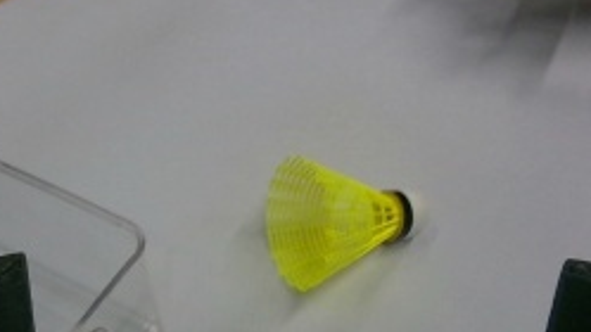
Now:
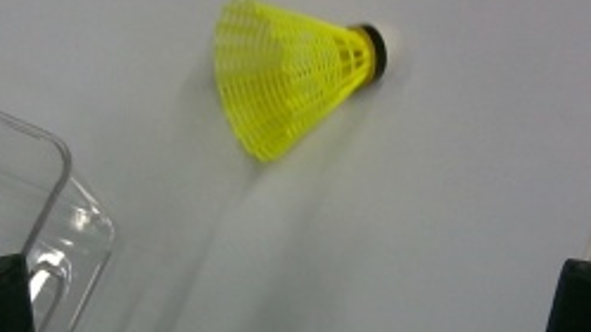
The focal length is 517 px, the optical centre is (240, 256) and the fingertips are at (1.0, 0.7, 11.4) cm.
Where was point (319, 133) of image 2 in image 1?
[354, 277]
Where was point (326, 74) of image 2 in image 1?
[360, 220]
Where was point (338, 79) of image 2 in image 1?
[370, 225]
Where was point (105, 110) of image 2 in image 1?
[171, 242]
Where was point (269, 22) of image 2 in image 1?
[314, 172]
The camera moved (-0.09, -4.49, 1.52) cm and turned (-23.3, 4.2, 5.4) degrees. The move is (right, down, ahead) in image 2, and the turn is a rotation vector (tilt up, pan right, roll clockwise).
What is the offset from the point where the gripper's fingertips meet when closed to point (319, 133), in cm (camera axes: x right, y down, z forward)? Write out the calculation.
Match in image 1: (354, 277)
Lens distortion: small
Corrected for the turn = (354, 277) rotated by (23.3, -4.2, -5.4) degrees = (312, 49)
Disparity in y = 49 − 133 = -84 px
Pixels from centre = 49 − 256 = -207 px
Depth = (focal length × move down − pixels from centre × move ahead) / disparity = (517 × (-4.49) − (-207) × 1.52) / (-84) = (-2321.33 − (-314.64)) / (-84) = -2006.69 / (-84) = 23.9 cm
Right of the camera = (x − centre x) × depth / focal length = (319 − 240) × 23.9 / 517 = 3.7 cm
Down from the camera = (y − centre y) × depth / focal length = (133 − 256) × 23.9 / 517 = -5.7 cm
From the fingertips = (right, down, depth) − fingertips = (3.7, -5.7, 23.9) − (1.0, 0.7, 11.4) = (2.7, -6.4, 12.5) cm
Between the fingers? no
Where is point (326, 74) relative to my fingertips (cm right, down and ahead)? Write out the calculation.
Match in image 1: (360, 220)
Lens distortion: small
Corrected for the turn = (360, 220) rotated by (23.3, -4.2, -5.4) degrees = (318, -19)
Disparity in y = -19 − 74 = -93 px
Pixels from centre = -19 − 256 = -275 px
Depth = (focal length × move down − pixels from centre × move ahead) / disparity = (517 × (-4.49) − (-275) × 1.52) / (-93) = (-2321.33 − (-418)) / (-93) = -1903.33 / (-93) = 20.5 cm
Right of the camera = (x − centre x) × depth / focal length = (326 − 240) × 20.5 / 517 = 3.4 cm
Down from the camera = (y − centre y) × depth / focal length = (74 − 256) × 20.5 / 517 = -7.2 cm
From the fingertips = (right, down, depth) − fingertips = (3.4, -7.2, 20.5) − (1.0, 0.7, 11.4) = (2.4, -7.9, 9.1) cm
Between the fingers? no
